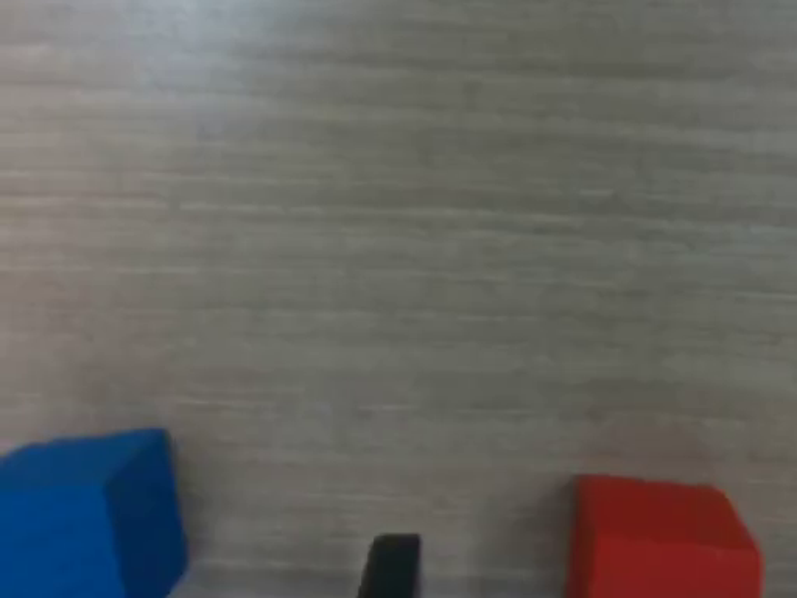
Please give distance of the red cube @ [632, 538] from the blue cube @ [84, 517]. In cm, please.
7.9 centimeters
